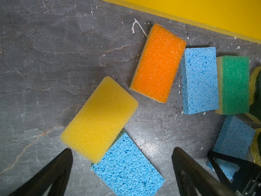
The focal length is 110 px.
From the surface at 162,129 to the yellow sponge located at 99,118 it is 12.8 cm.
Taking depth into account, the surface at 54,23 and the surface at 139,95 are 18.0 cm apart.
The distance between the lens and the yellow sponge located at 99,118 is 16.6 cm.
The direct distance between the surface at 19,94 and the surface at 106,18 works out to 17.9 cm.
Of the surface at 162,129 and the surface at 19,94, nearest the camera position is the surface at 19,94.
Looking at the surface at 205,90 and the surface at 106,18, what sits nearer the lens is the surface at 106,18.
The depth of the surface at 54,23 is 16.1 cm.
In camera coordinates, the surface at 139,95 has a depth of 20.8 cm.
